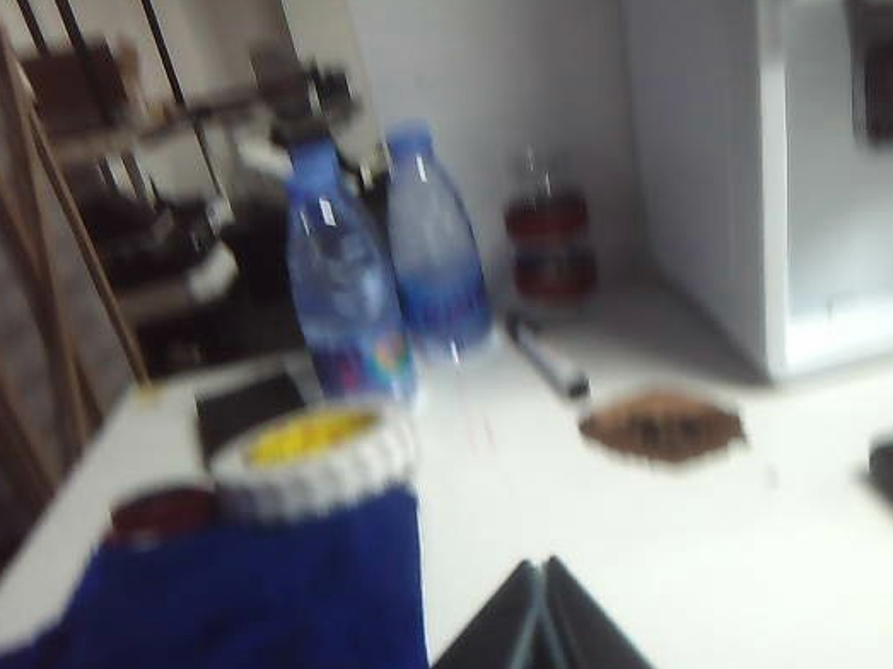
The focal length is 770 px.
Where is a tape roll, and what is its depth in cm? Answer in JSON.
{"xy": [315, 461], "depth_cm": 41.0}
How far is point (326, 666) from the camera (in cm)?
32.2
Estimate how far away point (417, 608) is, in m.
0.350
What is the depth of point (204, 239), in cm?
301.1
